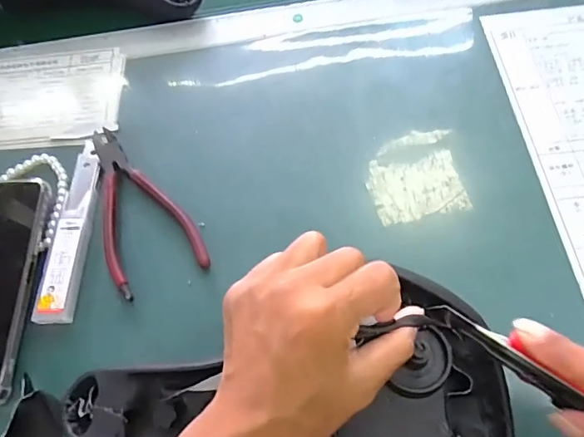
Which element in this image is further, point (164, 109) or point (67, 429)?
point (164, 109)

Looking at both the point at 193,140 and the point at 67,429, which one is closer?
the point at 67,429

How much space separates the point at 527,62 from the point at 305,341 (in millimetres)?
358

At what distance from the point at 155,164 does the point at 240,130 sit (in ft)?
0.256

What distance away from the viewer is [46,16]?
1.740ft

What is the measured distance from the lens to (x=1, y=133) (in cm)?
42.6

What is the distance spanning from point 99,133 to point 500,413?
1.193 feet

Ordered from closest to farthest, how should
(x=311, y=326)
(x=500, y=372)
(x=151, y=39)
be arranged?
(x=311, y=326)
(x=500, y=372)
(x=151, y=39)

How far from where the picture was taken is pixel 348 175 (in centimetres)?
39.1

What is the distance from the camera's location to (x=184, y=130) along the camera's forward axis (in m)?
0.413

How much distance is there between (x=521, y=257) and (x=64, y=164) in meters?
0.370

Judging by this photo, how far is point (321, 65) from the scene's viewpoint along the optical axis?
1.438ft

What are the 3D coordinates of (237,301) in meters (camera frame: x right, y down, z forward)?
(-0.027, 0.041, 0.234)

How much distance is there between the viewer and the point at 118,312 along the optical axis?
0.337 metres

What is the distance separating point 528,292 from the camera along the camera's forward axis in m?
0.332

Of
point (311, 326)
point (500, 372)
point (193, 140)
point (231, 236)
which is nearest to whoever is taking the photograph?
point (311, 326)

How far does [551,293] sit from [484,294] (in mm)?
44

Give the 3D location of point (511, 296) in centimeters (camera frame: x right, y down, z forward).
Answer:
(15.5, 5.5, 33.5)

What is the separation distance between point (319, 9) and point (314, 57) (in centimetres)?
6.2

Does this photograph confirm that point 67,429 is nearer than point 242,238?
Yes

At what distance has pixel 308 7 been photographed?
46.9cm

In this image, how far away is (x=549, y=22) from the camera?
446 mm

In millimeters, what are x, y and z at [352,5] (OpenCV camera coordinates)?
(60, -211, 467)
